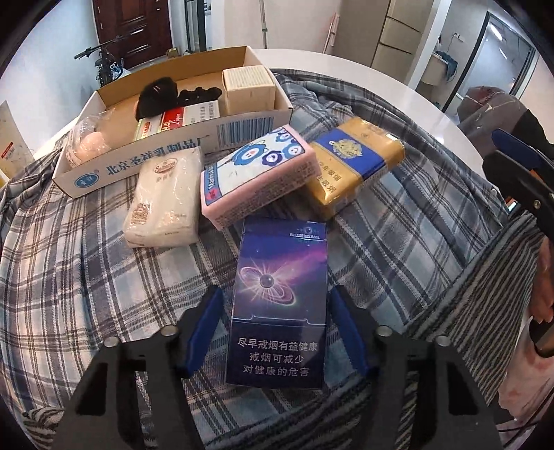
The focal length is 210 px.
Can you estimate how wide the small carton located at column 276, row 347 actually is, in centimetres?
4.8 centimetres.
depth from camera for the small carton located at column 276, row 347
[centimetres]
9.4 centimetres.
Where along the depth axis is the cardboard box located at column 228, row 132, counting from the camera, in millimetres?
160 millimetres.
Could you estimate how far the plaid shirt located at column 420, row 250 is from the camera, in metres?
0.138 metres.
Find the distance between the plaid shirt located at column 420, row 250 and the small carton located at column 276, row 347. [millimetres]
128 millimetres.
